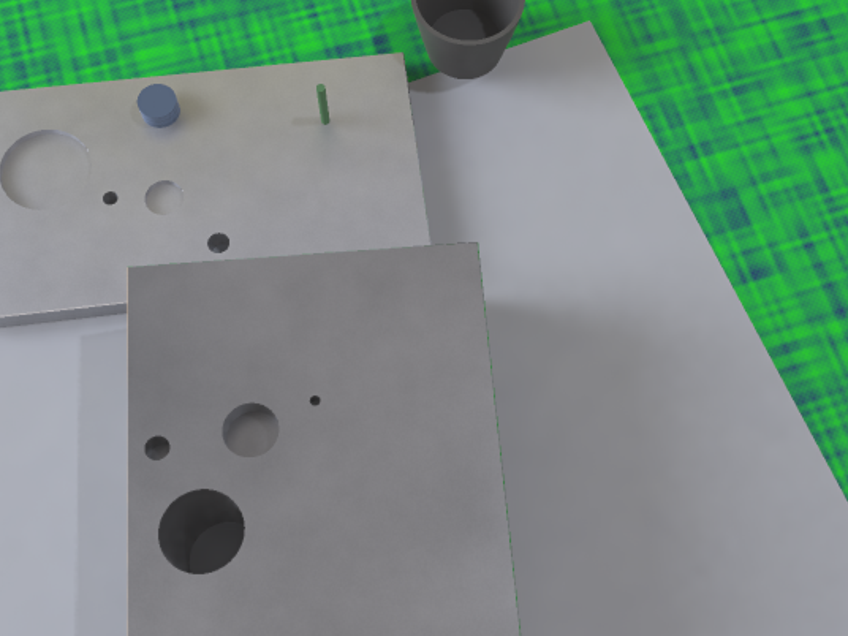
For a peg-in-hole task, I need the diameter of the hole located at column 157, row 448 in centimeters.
1.0
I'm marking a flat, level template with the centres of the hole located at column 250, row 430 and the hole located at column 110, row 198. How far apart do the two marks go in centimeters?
15.2
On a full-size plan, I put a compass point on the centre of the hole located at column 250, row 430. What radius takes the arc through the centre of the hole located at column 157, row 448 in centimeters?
3.7
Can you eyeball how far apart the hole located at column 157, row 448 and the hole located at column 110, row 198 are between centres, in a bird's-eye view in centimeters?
14.3
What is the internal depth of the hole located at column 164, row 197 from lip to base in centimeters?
0.4
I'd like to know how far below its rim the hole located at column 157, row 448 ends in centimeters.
1.2
